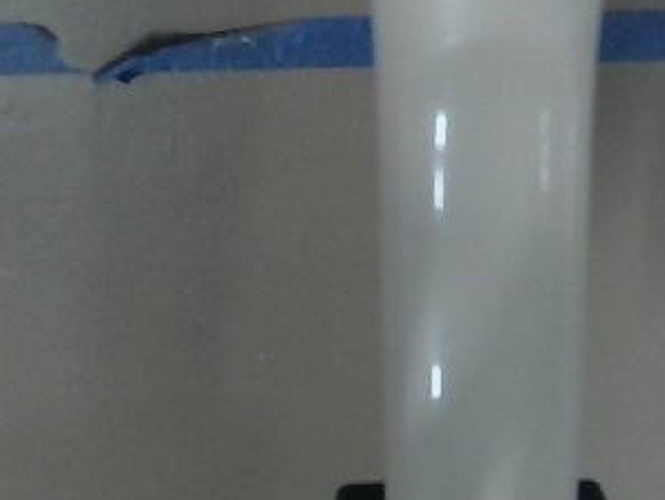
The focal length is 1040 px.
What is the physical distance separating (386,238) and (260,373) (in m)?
0.110

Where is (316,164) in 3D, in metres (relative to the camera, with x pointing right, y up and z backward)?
(-0.003, 0.015, -0.188)

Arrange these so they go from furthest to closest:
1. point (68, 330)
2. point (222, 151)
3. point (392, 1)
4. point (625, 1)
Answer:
point (68, 330)
point (222, 151)
point (625, 1)
point (392, 1)

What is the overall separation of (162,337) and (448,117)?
0.123m

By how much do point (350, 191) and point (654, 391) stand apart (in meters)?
0.089

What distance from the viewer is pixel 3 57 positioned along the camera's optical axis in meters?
0.172

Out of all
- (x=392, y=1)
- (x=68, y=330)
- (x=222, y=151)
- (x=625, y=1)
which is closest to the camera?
(x=392, y=1)

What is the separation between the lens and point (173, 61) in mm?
173

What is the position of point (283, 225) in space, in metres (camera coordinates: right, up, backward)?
(-0.009, 0.005, -0.197)

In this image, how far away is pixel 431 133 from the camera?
0.363 feet

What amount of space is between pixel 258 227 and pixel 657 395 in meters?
0.100

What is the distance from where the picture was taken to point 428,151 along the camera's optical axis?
0.366 ft

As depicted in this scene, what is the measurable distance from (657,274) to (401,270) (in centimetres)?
10.4

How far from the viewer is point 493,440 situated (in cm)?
12.2

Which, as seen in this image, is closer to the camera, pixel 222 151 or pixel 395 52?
pixel 395 52

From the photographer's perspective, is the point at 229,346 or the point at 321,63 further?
the point at 229,346

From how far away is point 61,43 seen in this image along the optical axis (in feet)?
0.560

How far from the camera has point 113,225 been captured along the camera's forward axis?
0.647ft

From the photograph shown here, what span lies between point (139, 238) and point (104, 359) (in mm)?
35

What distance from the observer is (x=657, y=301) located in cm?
21.2

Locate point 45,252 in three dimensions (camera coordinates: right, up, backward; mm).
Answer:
(-54, 0, -202)

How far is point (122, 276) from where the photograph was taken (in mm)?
206
